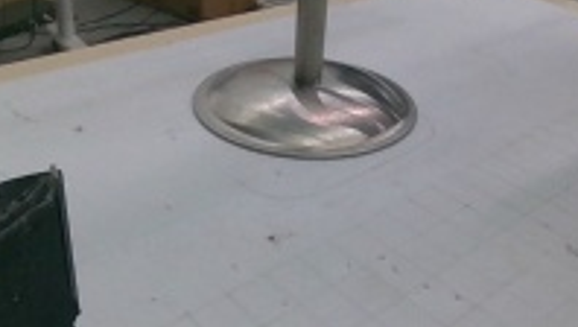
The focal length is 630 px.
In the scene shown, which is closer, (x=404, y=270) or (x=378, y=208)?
(x=404, y=270)

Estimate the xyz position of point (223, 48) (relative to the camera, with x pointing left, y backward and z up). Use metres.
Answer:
(0.052, -0.512, 0.093)

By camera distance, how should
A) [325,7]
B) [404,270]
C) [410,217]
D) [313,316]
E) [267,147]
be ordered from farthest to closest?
1. [325,7]
2. [267,147]
3. [410,217]
4. [404,270]
5. [313,316]

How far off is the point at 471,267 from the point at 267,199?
0.107 metres

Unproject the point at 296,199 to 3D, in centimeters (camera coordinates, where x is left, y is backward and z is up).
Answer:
(-0.4, -32.9, -1.9)

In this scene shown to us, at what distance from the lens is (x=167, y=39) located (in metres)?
0.522

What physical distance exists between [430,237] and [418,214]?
20mm

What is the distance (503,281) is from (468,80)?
0.778 ft

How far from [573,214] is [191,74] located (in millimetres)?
275

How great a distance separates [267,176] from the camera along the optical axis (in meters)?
0.348

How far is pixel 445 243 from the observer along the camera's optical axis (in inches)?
12.00

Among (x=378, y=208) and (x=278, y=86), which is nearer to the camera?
(x=378, y=208)

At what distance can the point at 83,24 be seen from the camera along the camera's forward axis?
7.269 feet

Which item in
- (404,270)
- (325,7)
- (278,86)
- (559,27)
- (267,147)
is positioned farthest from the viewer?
(559,27)

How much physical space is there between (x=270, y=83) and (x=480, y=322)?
0.771ft

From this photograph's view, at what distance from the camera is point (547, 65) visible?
1.717 feet

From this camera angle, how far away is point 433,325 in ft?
0.841

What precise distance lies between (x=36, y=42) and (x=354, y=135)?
195.0cm

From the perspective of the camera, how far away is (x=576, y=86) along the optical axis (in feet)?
1.606

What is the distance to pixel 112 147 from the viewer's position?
366 millimetres

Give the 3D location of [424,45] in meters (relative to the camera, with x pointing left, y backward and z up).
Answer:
(-0.119, -0.548, 0.103)

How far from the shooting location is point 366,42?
1.787ft

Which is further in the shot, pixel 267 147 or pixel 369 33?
pixel 369 33
